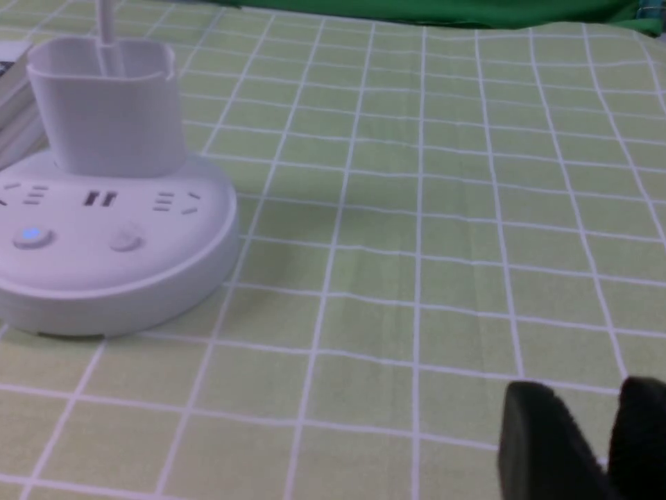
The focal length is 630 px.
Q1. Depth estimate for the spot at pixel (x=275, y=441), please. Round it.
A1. Approximately 25 centimeters.

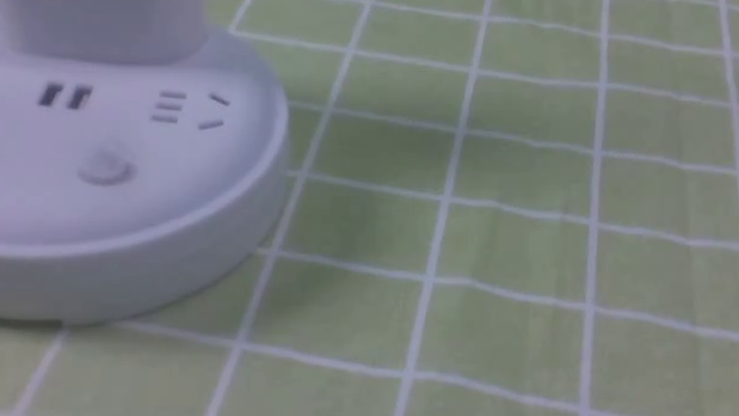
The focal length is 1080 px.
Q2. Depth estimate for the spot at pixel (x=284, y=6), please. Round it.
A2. Approximately 44 centimeters.

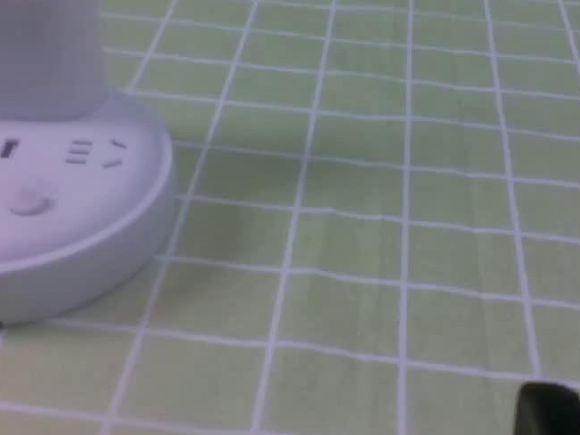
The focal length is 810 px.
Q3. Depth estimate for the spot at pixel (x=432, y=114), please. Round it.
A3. Approximately 41 centimeters.

